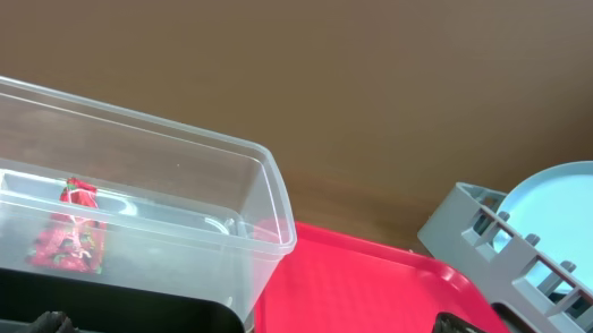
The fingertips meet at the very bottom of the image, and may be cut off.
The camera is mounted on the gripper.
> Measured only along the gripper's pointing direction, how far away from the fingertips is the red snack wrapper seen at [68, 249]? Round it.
Around 5 in.
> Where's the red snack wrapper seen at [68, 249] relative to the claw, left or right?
Left.
